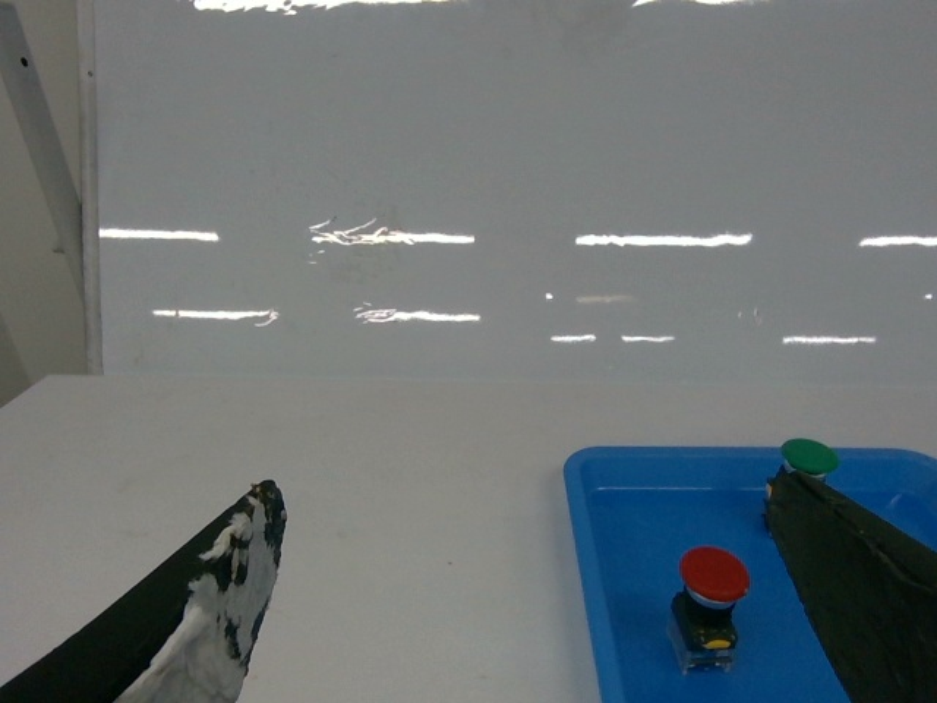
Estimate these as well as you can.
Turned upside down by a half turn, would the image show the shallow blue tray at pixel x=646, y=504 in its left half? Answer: yes
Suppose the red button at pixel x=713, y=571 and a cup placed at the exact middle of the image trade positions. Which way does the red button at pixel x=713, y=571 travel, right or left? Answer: left
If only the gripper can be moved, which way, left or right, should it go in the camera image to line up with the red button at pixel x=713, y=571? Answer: right
